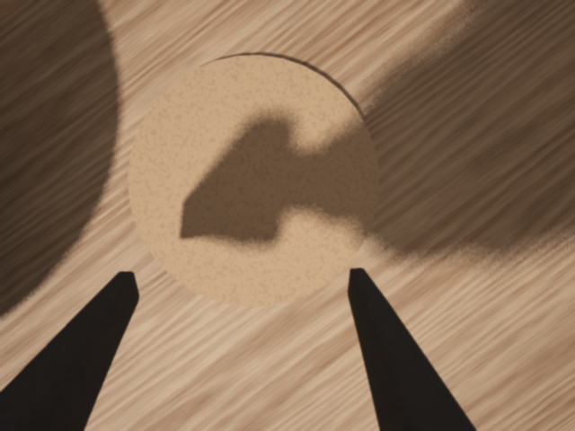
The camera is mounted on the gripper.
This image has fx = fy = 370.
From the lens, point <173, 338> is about 14 cm away.
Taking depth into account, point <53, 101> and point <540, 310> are 21 cm apart.
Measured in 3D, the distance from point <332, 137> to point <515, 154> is 7 cm.
